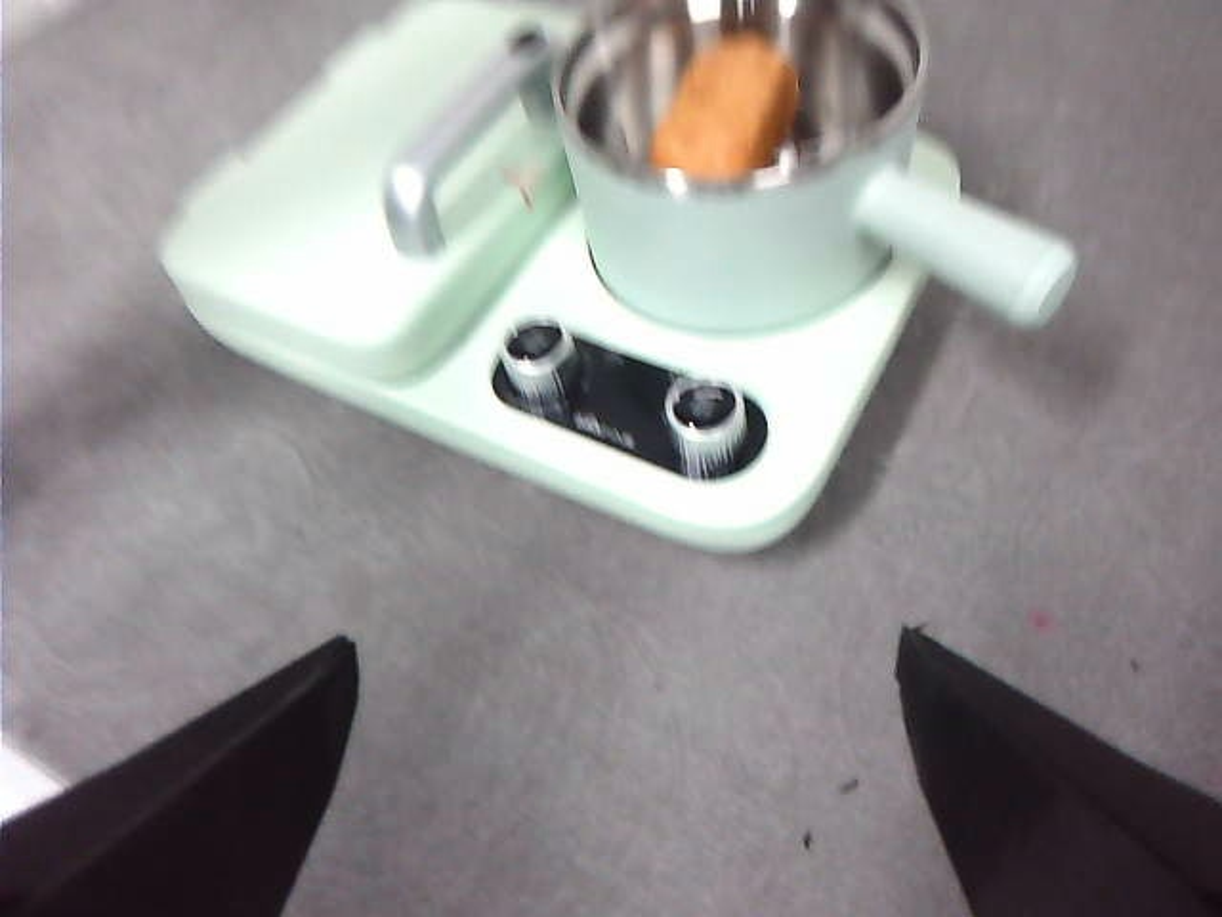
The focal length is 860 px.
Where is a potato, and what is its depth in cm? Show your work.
Position in the image: (724, 109)
Opposite edges: (679, 84), (785, 137)
Span in the image = √((785 − 679)² + (137 − 84)²) = 119 px
Physical span ≈ 5.1 cm
Depth = focal length × physical span / span in the image = 860 × 5.1 / 119 = 36.9 cm
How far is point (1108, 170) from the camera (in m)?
0.502
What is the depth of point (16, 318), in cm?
55.5
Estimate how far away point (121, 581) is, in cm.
43.1
